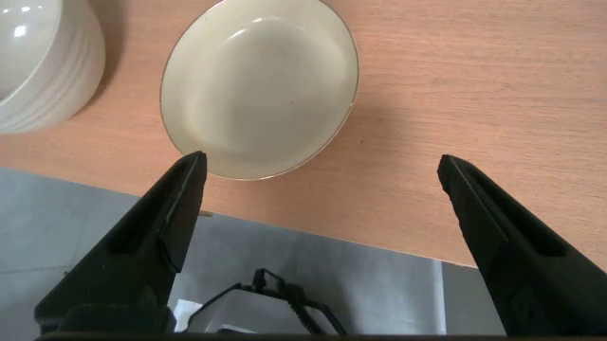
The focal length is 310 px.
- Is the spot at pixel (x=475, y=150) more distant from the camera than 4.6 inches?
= yes
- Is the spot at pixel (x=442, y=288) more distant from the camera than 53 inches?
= no
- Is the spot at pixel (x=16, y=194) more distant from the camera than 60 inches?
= no
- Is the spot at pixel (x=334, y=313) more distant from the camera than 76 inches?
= no
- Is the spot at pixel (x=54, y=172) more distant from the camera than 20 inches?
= no
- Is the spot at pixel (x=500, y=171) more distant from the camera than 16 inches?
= no
